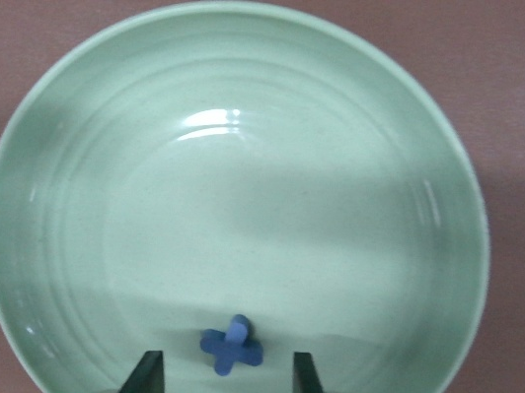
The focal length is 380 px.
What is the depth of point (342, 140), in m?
0.15
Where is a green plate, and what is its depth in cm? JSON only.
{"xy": [80, 197], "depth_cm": 16.8}
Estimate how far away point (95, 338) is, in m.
0.18
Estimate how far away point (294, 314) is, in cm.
17.5
